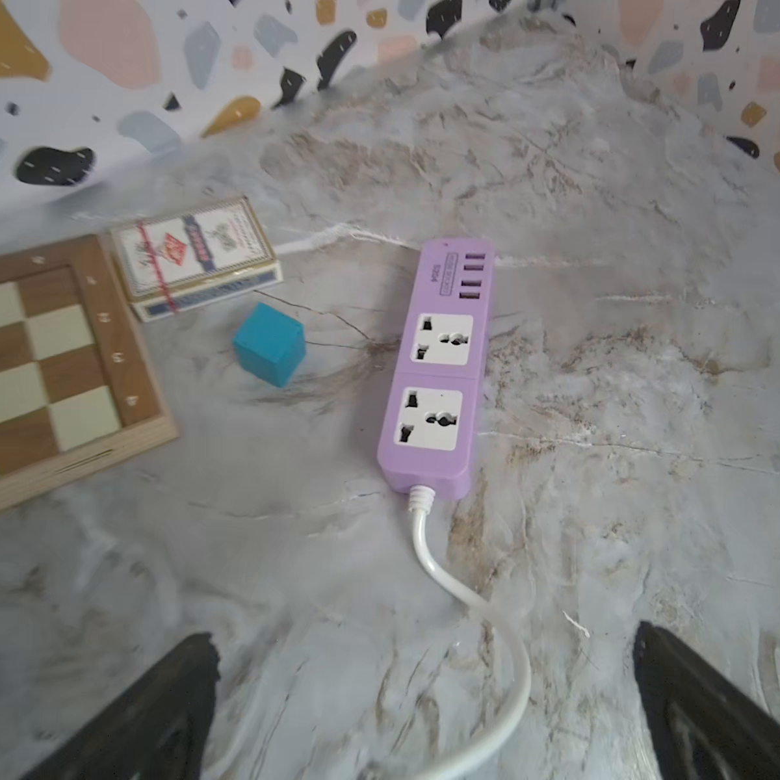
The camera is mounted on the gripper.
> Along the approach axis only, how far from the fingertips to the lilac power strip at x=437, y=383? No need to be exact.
Estimated 16 cm.
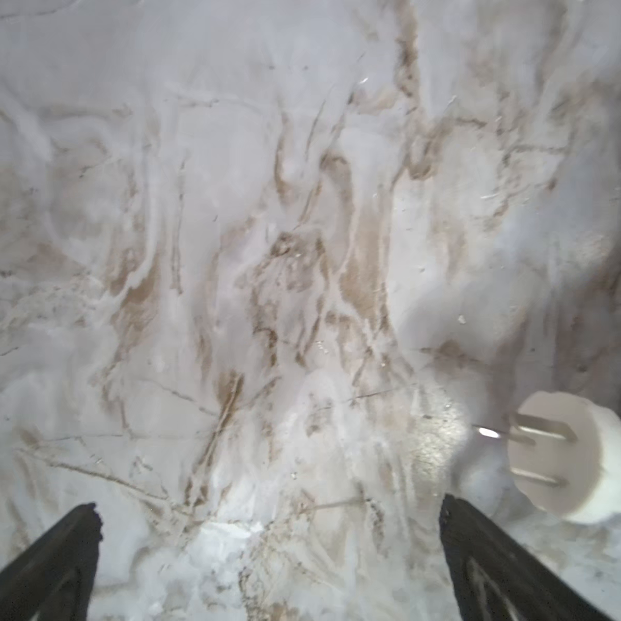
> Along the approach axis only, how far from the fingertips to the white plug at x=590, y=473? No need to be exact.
Estimated 2 cm.
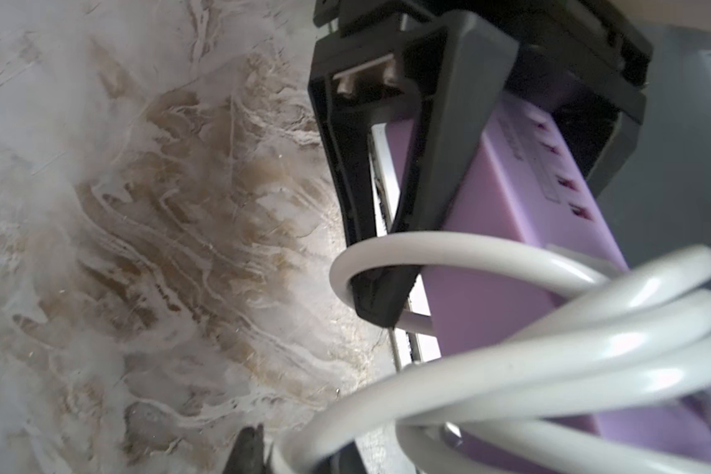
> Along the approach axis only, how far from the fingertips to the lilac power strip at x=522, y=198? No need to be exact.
Estimated 3 cm.
